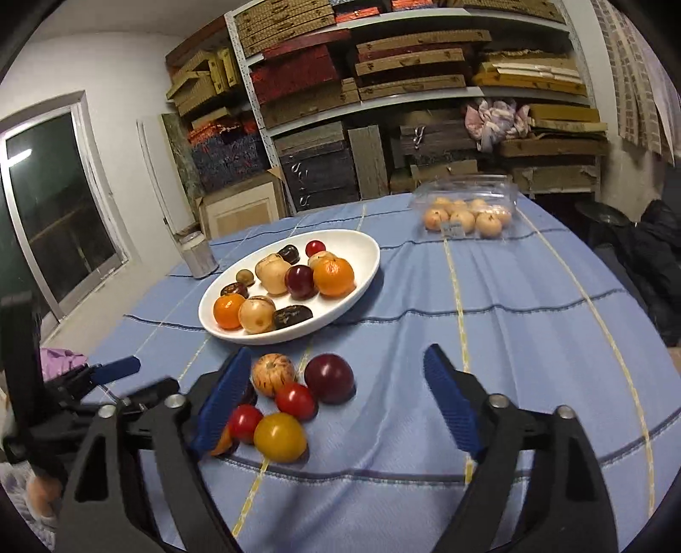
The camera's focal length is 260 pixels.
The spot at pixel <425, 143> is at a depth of 1.110 meters.
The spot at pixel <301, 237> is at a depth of 0.452 meters.
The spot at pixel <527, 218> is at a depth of 0.351 meters.
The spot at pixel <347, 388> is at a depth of 0.192 meters.
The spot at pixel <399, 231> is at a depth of 0.443 meters.
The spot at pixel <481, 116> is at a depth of 0.936 meters.
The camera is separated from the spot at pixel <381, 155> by 1.233 meters.
